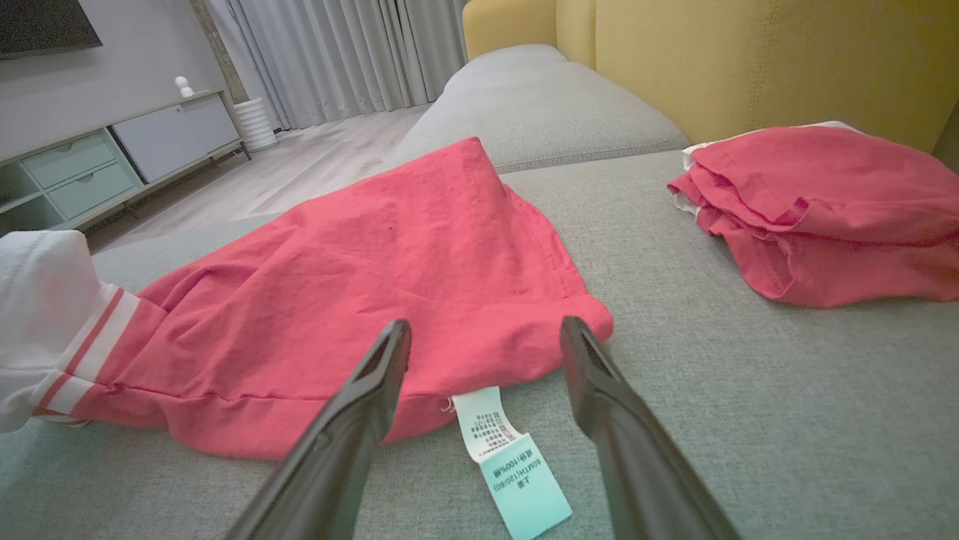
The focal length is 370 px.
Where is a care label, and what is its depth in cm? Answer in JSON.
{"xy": [530, 501], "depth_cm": 14.2}
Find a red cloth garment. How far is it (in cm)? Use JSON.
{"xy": [827, 201], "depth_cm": 18.3}
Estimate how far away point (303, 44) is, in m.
3.187
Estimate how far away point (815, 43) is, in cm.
43.0
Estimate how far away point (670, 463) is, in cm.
6.4
